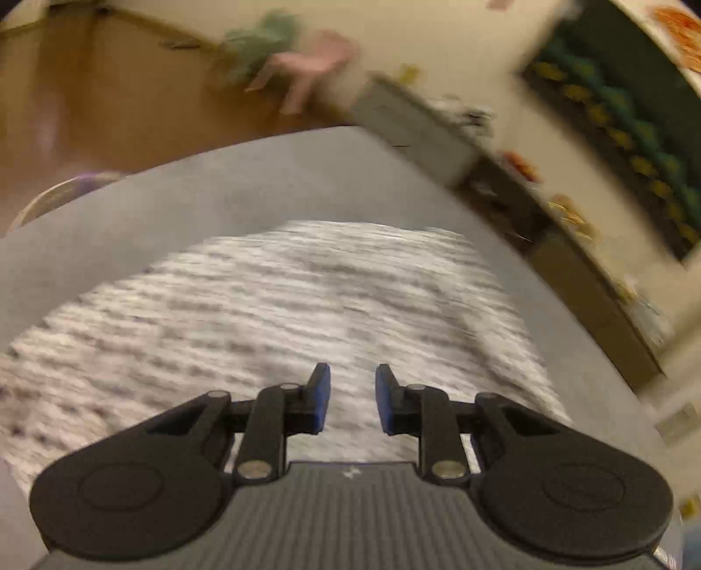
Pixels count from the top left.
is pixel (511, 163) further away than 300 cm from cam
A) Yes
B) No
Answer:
B
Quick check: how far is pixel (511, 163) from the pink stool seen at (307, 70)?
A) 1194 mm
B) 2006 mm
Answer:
A
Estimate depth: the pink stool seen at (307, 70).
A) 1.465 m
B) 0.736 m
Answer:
A
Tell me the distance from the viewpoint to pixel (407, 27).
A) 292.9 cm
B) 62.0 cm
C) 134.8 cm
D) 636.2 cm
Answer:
C
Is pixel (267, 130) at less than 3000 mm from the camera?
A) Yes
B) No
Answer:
A
